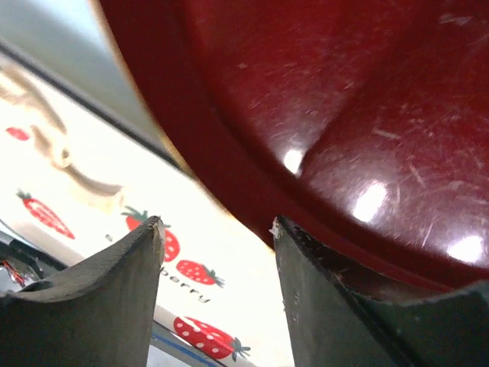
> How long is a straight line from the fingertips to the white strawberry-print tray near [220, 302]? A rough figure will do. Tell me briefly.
About 16 cm straight-line.
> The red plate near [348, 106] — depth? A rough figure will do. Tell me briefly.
Roughly 12 cm from the viewpoint.
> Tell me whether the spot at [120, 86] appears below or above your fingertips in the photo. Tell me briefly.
The spot at [120, 86] appears above the fingertips in the photo.
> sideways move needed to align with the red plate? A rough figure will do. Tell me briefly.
5 cm to the right.
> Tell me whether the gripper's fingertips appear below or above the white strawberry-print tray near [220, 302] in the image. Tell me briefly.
In the image, the gripper's fingertips are above the white strawberry-print tray near [220, 302].
